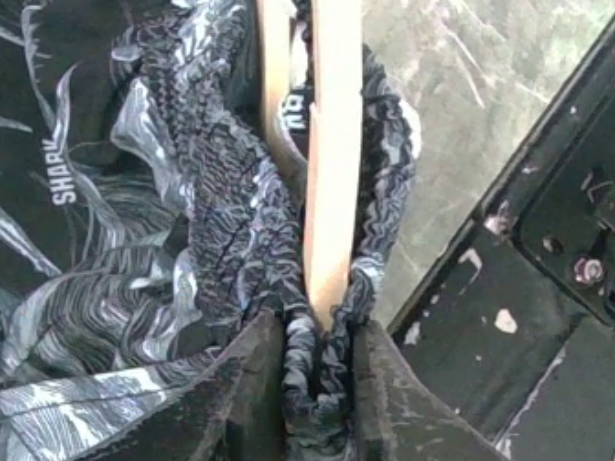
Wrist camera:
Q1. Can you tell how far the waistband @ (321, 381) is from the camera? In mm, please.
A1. The depth is 137 millimetres.

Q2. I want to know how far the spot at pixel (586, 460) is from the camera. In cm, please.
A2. Approximately 33.4 centimetres.

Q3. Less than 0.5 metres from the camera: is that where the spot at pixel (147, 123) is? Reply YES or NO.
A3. YES.

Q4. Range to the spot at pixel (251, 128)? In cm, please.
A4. Estimated at 15.5 centimetres.

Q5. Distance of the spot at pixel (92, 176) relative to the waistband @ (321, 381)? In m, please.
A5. Around 0.169 metres, point to point.

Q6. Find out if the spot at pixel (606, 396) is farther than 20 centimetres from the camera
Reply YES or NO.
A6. YES.

